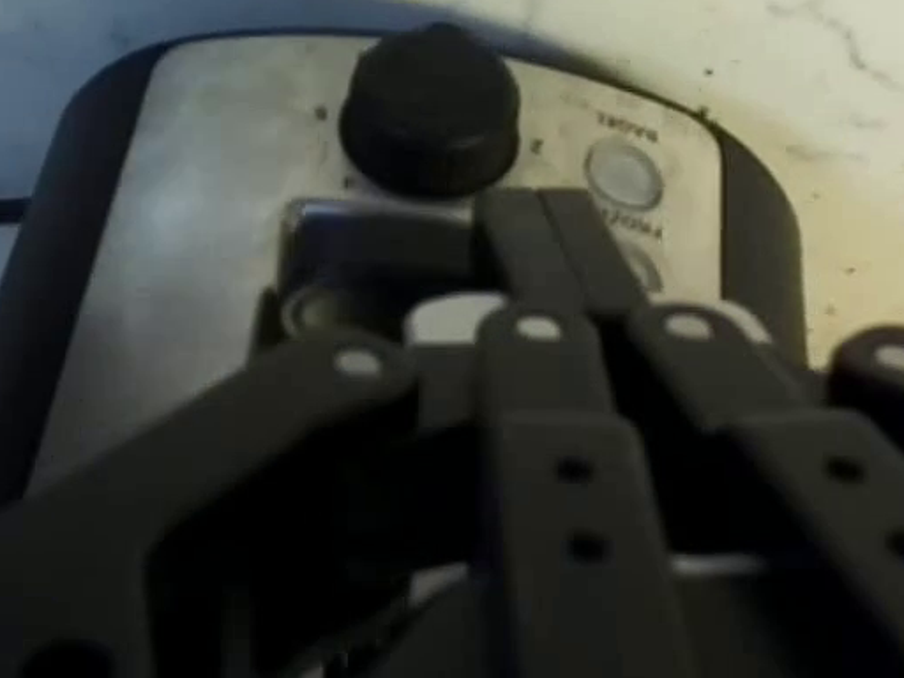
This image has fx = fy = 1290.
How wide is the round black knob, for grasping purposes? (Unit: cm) 2.8
